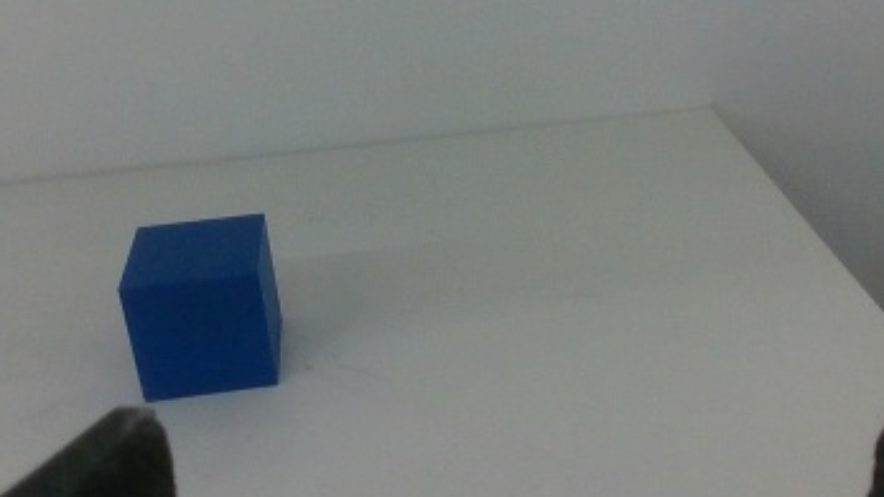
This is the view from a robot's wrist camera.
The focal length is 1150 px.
Grasp planning: width of the blue cube in cm? 5.5 cm.
Depth of the blue cube from the viewer in cm? 42.8 cm.
